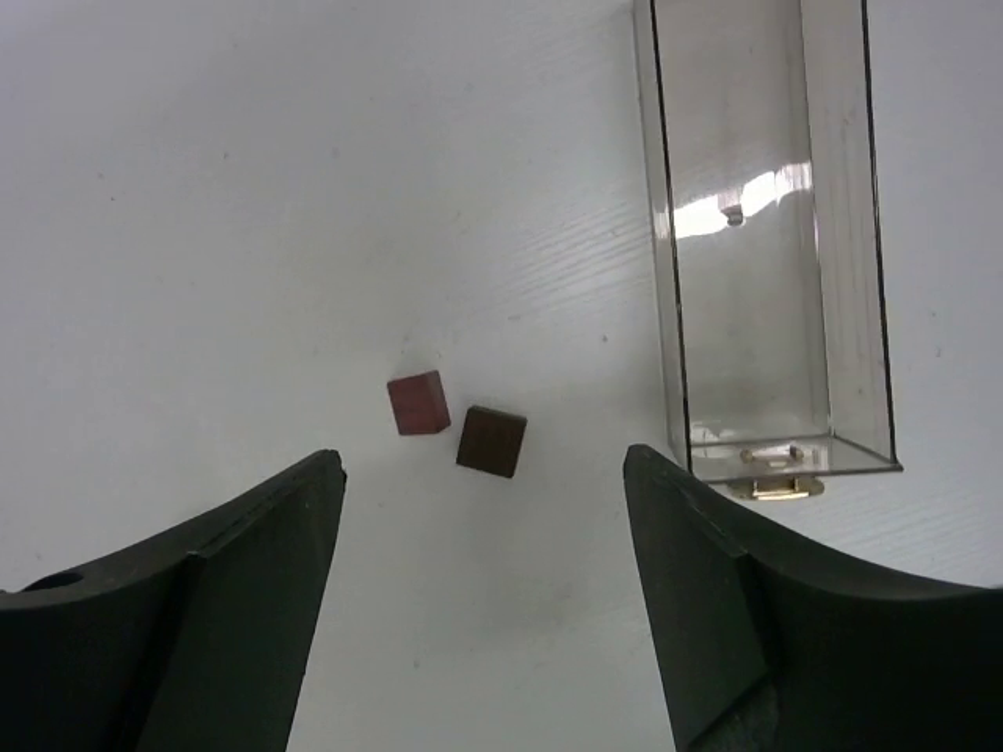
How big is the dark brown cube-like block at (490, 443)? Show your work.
Real size ≈ 3.0 cm
Edges: (484, 470), (498, 412)
Apparent size = √((498 - 484)² + (470 - 412)²) = 60 px
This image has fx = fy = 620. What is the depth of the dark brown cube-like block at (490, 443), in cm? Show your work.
Depth = focal length · real size / apparent size = 620 · 3.0 / 60 = 31.0 cm
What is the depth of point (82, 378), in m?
0.35
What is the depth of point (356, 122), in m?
0.31
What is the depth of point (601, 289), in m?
0.30
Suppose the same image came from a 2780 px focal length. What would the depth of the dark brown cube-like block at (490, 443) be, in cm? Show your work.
Depth = focal length · real size / apparent size = 2780 · 3.0 / 60 = 139.0 cm
